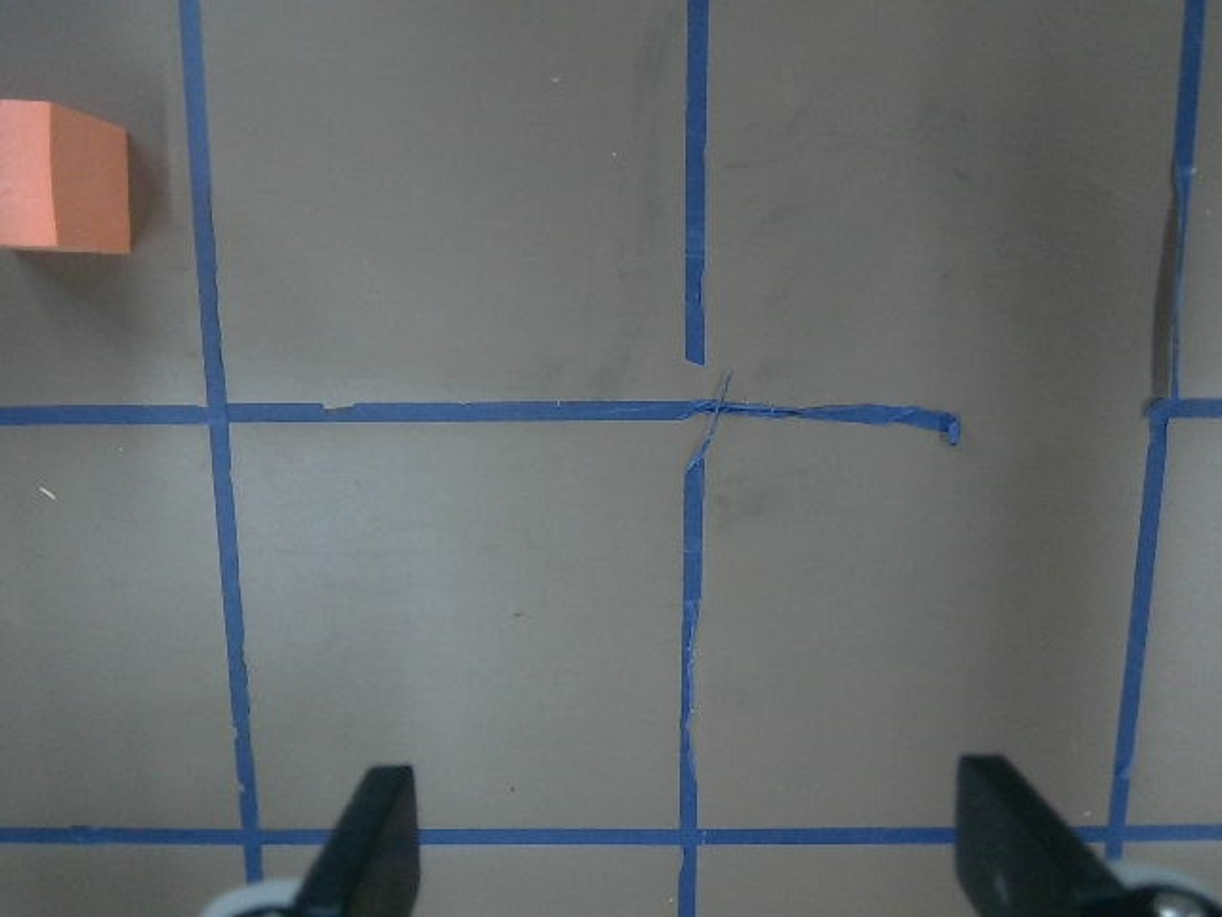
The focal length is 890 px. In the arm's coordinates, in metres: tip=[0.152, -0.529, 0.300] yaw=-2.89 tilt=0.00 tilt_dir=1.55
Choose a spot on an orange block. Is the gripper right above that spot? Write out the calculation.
Orange block: pixel (62, 153)
Spot straight below the gripper: (643, 509)
Error right in the image ≈ -0.251 m
Error up in the image ≈ 0.174 m
Image right, in the arm's axes = (cos(yaw), sin(yaw)) = (cos(-2.89), sin(-2.89)) = (-0.969, -0.249)
Image up, in the arm's axes = (-sin(yaw), cos(yaw)) = (0.249, -0.969)
Move = error right × image right + error up × image up = -0.251 × (-0.969, -0.249) + 0.174 × (0.249, -0.969) = (0.287, -0.106) m
Goal = tip + move = (0.152, -0.529) + (0.287, -0.106) = (0.439, -0.635) m
Distance to move = √(0.287² + (-0.106)²) = 0.306 m
Lined up (within 0.02 m)? 0.306 ≥ 0.02, so no
